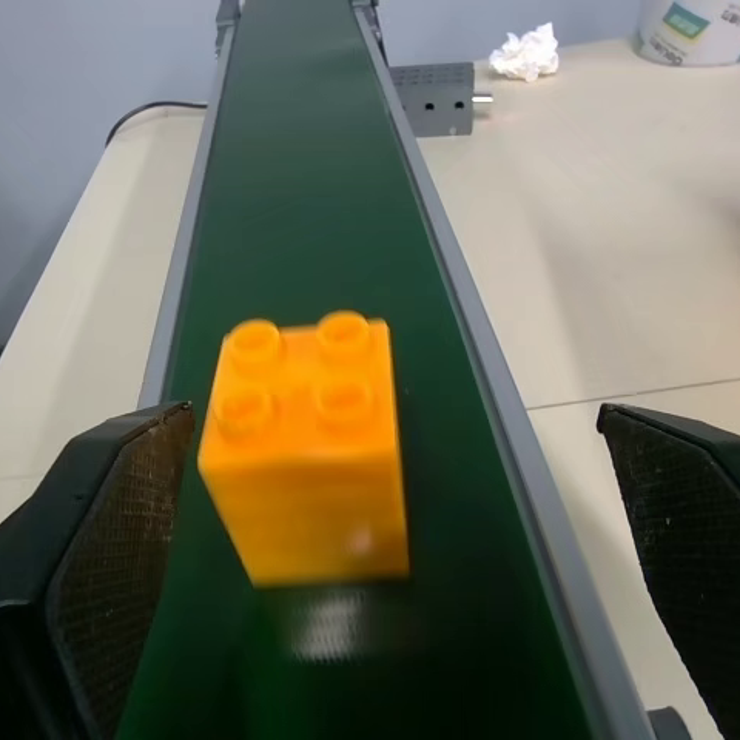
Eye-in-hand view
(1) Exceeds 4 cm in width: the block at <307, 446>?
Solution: No.
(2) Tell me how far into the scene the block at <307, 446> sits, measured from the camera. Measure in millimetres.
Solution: 89 mm.
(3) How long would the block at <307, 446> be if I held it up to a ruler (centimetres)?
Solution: 4.5 cm.
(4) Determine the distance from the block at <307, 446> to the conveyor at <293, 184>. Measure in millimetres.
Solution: 150 mm.
